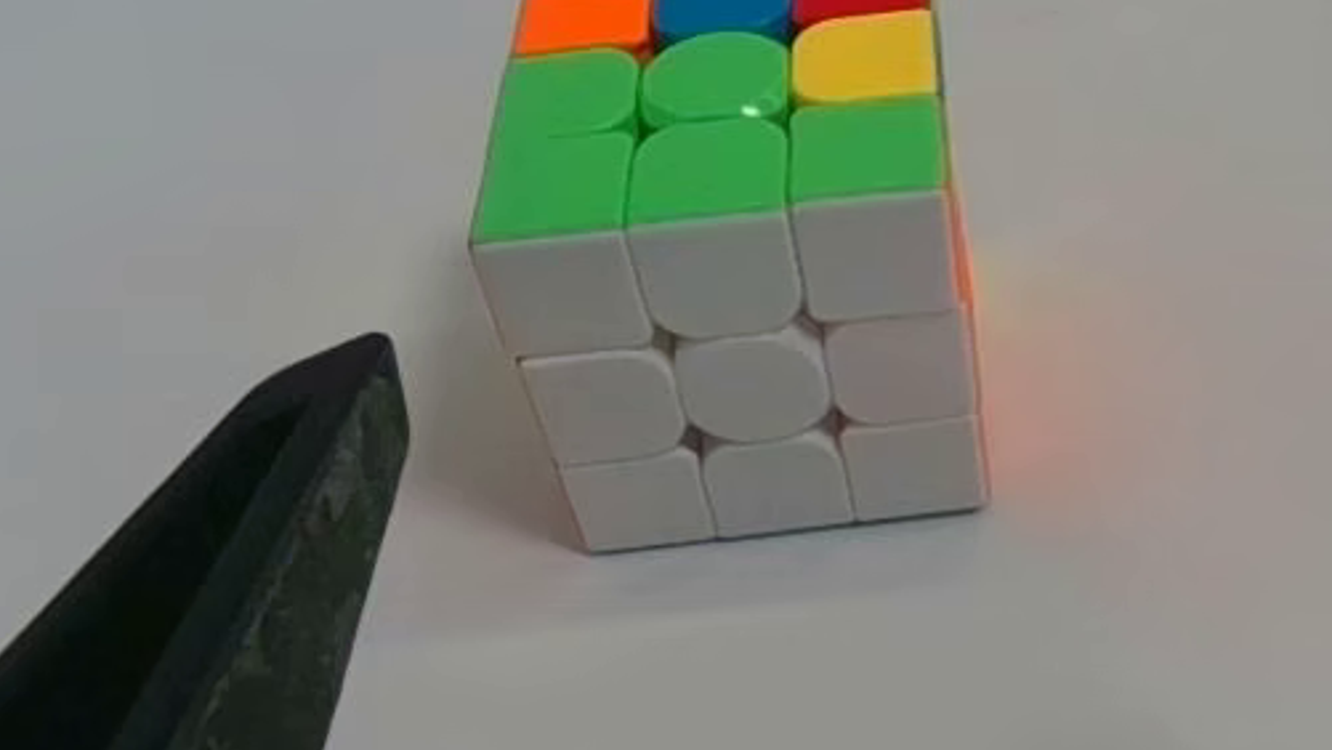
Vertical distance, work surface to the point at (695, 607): 0.00 m
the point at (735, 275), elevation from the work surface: 0.05 m
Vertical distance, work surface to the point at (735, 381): 0.03 m
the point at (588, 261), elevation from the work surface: 0.05 m
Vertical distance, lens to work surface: 0.17 m
